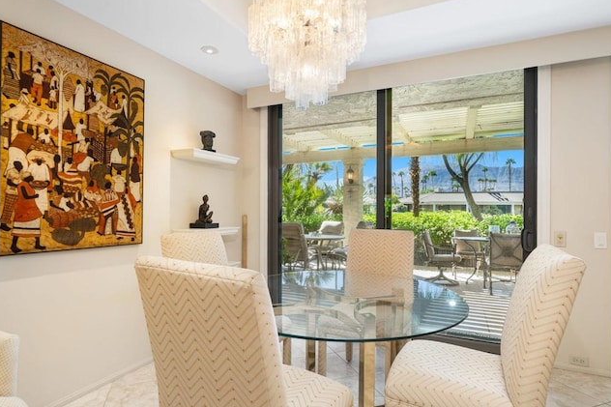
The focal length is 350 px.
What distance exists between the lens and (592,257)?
2.58 meters

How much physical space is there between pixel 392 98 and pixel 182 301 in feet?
9.35

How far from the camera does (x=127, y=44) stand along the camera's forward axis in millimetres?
2624

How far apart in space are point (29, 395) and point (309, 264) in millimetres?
2378

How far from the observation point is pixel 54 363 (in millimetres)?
2141

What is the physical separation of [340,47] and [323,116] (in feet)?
5.51

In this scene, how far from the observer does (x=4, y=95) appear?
6.18ft

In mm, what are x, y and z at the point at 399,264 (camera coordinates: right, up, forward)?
(713, -460, 2680)

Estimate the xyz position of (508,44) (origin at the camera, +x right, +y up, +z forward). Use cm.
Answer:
(156, 122, 273)

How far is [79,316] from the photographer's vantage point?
2291mm

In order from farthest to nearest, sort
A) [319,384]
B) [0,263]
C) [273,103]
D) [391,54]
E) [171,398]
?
[273,103]
[391,54]
[0,263]
[319,384]
[171,398]

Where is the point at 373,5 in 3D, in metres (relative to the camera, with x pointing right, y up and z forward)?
(0.46, 1.34, 2.39)

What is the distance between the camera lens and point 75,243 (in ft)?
7.36

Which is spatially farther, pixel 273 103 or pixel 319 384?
pixel 273 103

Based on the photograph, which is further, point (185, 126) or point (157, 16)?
point (185, 126)

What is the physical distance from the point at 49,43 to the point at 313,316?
219cm

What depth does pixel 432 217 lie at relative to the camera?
3.17 metres

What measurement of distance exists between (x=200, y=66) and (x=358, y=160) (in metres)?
1.68

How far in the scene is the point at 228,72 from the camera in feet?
10.8

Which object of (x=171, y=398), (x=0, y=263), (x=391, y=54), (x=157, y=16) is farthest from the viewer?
(x=391, y=54)

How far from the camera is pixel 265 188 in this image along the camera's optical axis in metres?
3.80

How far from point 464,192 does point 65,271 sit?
3.04 meters
